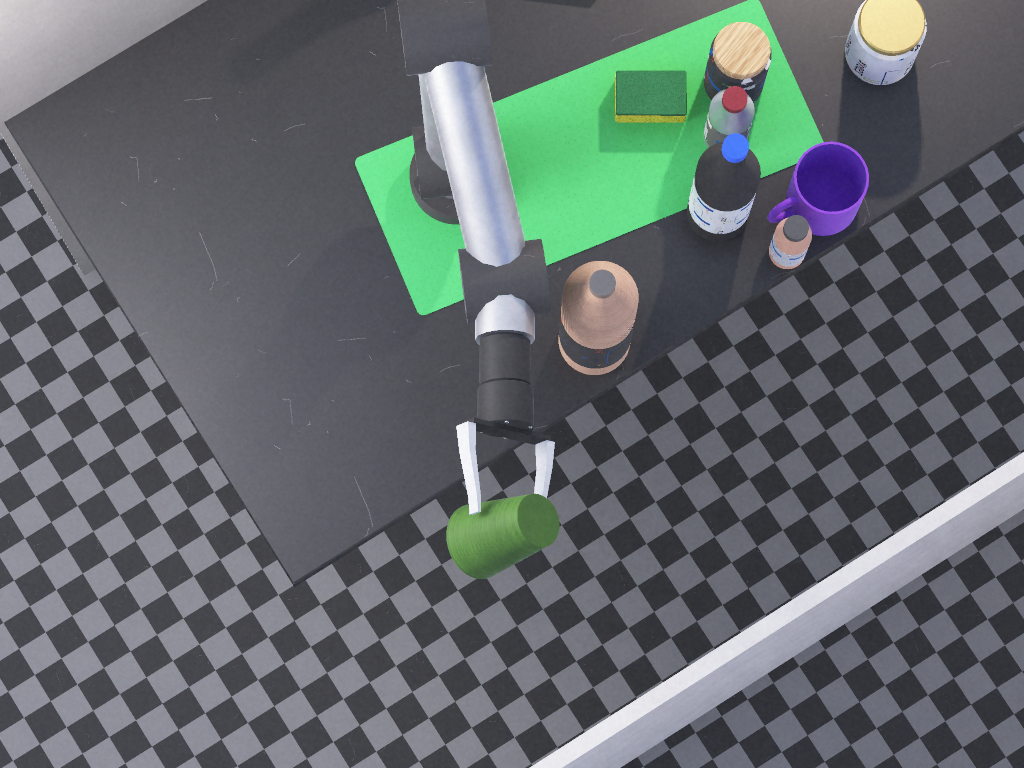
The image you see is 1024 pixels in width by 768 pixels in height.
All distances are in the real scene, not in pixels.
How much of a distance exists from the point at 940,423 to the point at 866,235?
1.003 ft

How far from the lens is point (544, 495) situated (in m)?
3.437

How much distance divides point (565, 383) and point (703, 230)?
25.1 cm

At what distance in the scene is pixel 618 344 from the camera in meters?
3.601

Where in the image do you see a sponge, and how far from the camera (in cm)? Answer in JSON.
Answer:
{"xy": [650, 96], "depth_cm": 377.5}

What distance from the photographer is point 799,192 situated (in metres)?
3.680

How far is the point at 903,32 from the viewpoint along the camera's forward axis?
12.130 feet

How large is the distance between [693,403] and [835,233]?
825 mm

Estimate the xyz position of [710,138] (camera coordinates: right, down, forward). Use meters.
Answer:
(0.243, -0.300, 3.755)

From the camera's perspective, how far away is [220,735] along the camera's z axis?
14.664 feet

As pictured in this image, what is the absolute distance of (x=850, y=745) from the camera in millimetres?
4470

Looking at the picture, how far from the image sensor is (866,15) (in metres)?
3.701

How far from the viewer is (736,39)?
3.680m

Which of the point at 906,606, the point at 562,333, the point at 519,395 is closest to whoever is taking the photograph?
the point at 519,395

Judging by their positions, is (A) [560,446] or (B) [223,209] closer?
(B) [223,209]

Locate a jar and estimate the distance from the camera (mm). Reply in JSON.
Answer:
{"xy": [738, 60], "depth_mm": 3675}

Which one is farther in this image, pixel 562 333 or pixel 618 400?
pixel 618 400

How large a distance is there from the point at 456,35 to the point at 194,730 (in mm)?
1477

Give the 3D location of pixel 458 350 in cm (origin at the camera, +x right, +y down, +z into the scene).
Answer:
(-6.5, -4.1, 375.2)
